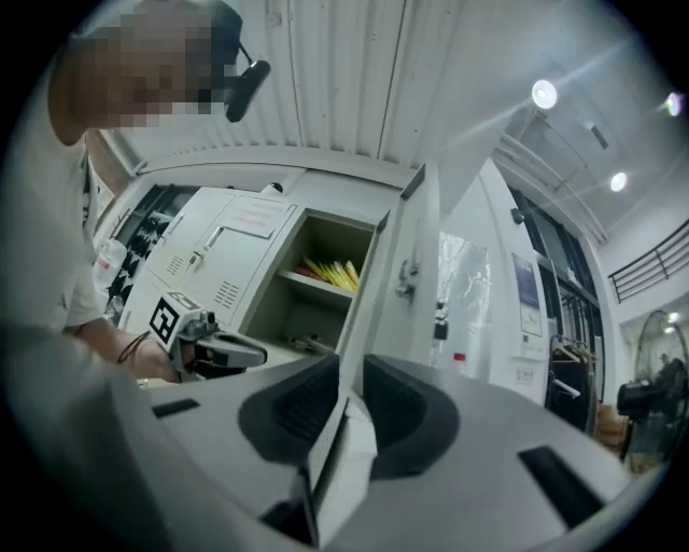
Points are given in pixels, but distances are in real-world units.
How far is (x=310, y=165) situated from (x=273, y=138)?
560mm

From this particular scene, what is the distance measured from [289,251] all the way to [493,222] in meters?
1.773

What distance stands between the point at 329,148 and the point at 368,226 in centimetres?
128.3

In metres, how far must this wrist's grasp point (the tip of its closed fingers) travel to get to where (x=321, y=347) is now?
0.578

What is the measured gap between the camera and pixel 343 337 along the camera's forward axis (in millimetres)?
343

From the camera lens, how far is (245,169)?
1339 millimetres

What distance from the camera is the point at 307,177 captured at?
1.290 m

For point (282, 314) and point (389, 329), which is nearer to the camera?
point (389, 329)

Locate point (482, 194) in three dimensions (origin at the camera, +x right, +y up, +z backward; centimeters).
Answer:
(144.8, 86.6, -138.6)

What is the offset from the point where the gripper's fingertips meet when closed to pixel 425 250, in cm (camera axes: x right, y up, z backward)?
(9.2, 7.9, -6.8)

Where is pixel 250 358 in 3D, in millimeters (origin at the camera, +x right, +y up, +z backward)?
(-147, -124, -200)

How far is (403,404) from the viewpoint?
2.64 inches

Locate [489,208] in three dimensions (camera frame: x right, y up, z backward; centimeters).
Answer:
(141.8, 66.5, -129.8)

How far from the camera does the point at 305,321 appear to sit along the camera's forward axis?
672 millimetres

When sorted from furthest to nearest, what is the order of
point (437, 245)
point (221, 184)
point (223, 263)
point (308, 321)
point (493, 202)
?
point (221, 184)
point (493, 202)
point (308, 321)
point (223, 263)
point (437, 245)

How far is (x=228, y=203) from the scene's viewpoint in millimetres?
515

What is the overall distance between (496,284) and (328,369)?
1382mm

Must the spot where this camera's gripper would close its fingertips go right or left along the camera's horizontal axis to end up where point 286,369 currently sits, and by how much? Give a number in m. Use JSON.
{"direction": "left", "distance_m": 0.027}

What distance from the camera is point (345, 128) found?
1078 mm

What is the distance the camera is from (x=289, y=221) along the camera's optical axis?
1.577 feet

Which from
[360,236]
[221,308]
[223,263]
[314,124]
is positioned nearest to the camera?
[221,308]

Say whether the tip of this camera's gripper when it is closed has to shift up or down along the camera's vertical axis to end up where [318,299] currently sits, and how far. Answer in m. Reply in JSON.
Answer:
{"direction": "down", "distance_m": 0.041}

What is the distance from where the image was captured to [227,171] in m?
1.400

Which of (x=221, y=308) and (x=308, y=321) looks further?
(x=308, y=321)

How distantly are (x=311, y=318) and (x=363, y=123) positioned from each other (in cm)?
143.4

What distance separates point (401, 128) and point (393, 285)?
4.444 feet

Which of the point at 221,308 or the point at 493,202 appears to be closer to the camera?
the point at 221,308
